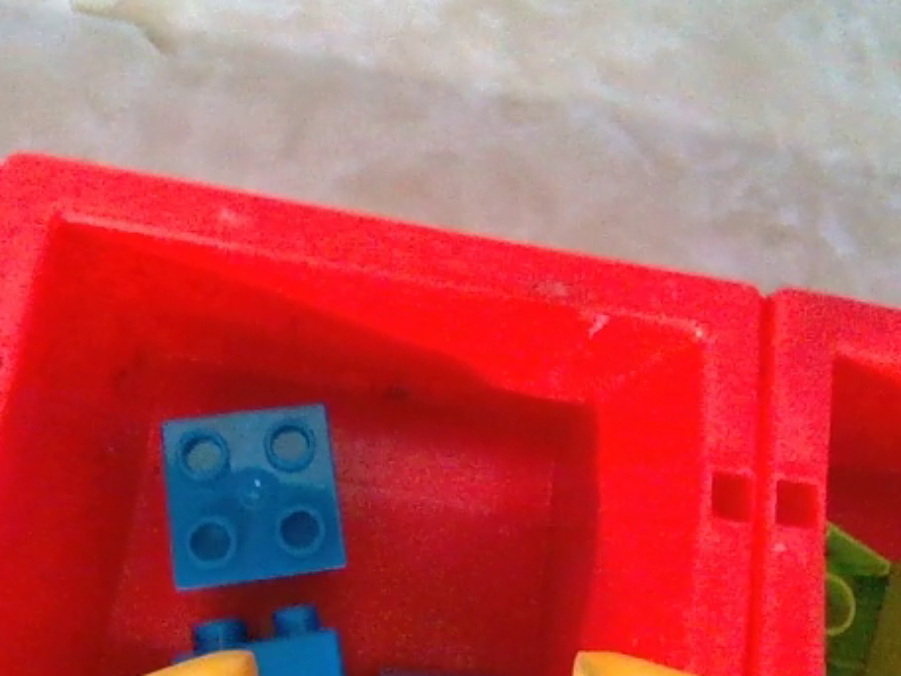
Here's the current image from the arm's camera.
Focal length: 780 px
**Question:** How far from the camera would you say the blue lego at (x=251, y=489) is?
a) 3.3cm
b) 6.9cm
c) 30.5cm
d) 14.5cm
**Answer:** d)

**Question:** How wide do my fingers need to spread to hold the blue lego at (x=251, y=489)?
a) 1.7cm
b) 3.1cm
**Answer:** b)

**Question:** Please give distance of the blue lego at (x=251, y=489) from the blue brick at (x=300, y=657).
a) 5.2cm
b) 1.4cm
c) 3.4cm
d) 2.2cm
**Answer:** c)

**Question:** How far is the blue brick at (x=300, y=657) from where the picture was taken?
a) 14.8cm
b) 32.4cm
**Answer:** a)

